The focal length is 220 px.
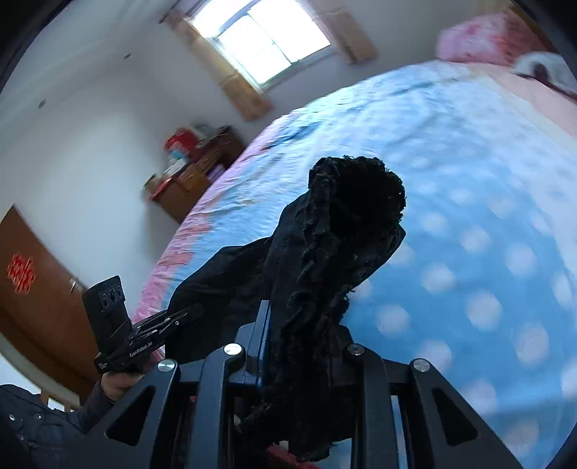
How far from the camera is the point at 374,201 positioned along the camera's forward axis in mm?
100

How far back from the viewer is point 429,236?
20.5cm

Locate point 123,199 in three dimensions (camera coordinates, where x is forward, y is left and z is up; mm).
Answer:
(1788, 1756, 504)

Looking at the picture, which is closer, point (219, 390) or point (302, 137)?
point (219, 390)

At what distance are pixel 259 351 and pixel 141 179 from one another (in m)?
2.623

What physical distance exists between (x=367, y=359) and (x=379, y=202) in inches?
2.81

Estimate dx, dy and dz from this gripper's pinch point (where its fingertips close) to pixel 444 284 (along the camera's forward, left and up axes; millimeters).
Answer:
(35, -138, 3)

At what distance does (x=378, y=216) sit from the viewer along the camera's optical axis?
10.1cm

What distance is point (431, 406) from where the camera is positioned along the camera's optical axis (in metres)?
0.043

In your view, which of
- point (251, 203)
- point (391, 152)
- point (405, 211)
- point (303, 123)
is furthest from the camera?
point (303, 123)

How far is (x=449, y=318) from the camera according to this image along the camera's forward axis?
0.467 feet

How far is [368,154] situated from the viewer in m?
0.395

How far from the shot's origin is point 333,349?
7.8 centimetres

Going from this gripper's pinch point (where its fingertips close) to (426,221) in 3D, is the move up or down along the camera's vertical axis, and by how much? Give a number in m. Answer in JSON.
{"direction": "up", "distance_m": 0.066}

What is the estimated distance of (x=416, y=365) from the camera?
6.3cm

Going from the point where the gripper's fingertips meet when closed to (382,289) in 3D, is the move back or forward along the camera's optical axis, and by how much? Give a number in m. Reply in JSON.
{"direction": "forward", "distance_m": 0.077}

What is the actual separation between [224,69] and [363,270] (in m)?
2.619

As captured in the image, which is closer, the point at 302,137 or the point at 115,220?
the point at 302,137

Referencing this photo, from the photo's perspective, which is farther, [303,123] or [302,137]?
[303,123]

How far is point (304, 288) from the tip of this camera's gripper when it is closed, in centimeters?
4.5

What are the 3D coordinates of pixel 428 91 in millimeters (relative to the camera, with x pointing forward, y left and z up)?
(442, -413, 469)

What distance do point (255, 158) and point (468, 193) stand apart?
817mm

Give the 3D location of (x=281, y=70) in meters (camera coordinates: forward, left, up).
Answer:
(1.796, 0.105, 1.891)

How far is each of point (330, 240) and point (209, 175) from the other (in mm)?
2322

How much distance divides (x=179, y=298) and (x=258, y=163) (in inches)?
26.11

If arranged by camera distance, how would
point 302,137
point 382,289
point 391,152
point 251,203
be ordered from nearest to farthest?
1. point 382,289
2. point 391,152
3. point 251,203
4. point 302,137

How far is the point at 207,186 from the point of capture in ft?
6.683
